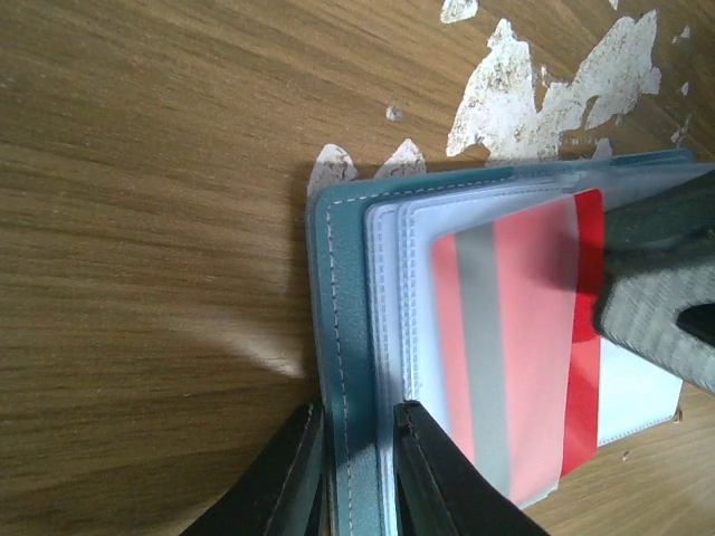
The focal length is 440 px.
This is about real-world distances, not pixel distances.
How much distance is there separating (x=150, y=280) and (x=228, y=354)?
20 mm

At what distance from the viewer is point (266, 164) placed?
0.078 metres

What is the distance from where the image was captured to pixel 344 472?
0.316 feet

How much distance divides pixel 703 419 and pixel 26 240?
332 mm

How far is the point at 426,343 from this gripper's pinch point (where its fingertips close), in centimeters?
2.4

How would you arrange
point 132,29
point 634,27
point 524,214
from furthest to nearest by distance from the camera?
point 634,27 > point 524,214 > point 132,29

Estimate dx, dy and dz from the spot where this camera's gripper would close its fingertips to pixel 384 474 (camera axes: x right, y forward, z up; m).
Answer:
(0.006, 0.006, -0.013)

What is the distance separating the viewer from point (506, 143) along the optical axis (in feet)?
0.359

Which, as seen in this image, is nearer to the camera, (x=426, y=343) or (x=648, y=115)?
(x=426, y=343)

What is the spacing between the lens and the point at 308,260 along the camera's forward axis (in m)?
0.087

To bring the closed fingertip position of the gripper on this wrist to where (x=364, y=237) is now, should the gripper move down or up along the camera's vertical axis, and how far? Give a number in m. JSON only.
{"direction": "up", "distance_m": 0.041}

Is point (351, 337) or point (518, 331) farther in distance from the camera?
point (518, 331)

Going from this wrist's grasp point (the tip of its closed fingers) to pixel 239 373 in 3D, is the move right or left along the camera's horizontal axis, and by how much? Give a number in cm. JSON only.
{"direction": "left", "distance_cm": 2.3}

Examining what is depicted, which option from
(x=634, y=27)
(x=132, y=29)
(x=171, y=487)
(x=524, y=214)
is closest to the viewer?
(x=132, y=29)

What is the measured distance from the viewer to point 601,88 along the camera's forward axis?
0.411 feet

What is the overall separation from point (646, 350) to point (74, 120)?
11.8 centimetres

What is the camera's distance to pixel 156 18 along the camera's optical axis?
0.208 feet

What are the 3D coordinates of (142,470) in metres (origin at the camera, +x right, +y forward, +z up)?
(-0.039, 0.079, -0.036)

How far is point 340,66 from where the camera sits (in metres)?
0.081

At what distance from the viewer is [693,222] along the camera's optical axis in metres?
0.116

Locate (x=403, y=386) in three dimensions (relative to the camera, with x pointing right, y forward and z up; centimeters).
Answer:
(1.1, 9.8, -2.5)

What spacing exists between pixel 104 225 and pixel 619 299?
0.340 feet

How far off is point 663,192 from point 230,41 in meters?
0.121

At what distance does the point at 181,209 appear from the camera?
72mm

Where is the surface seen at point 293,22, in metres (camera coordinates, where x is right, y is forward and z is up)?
(-0.011, 0.074, 0.043)

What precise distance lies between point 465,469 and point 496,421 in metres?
0.057
